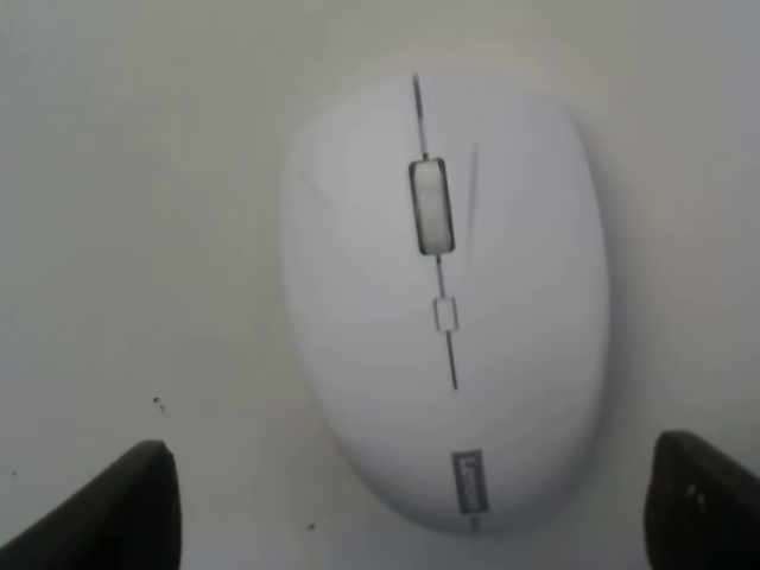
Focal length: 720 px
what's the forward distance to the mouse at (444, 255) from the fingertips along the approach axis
0.013 m from the fingertips.

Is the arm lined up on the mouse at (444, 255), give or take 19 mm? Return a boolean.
false

